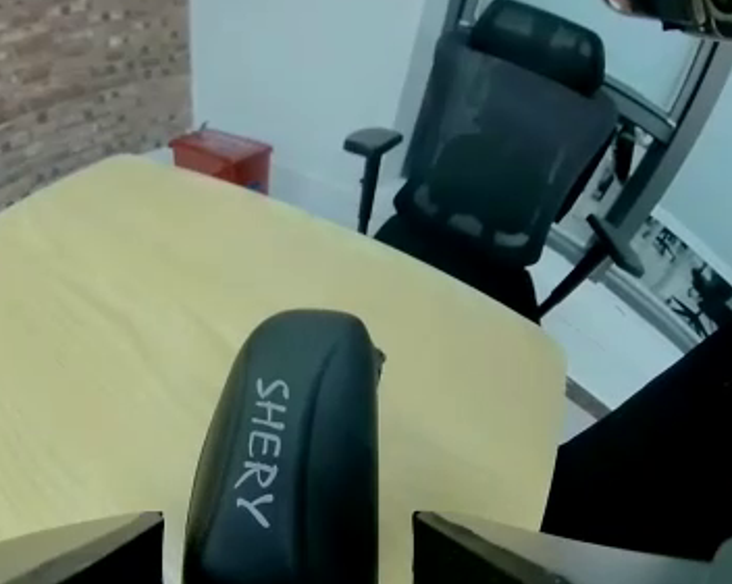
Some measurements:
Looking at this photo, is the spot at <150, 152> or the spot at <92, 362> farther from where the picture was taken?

the spot at <150, 152>

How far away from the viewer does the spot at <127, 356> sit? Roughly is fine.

157 mm

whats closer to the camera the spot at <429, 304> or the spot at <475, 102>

the spot at <429, 304>

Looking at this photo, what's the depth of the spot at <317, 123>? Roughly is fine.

1295 mm

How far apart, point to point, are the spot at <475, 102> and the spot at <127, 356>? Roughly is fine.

1004 mm

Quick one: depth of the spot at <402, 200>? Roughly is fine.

1023 mm

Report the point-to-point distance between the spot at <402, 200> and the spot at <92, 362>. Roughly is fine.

979 mm

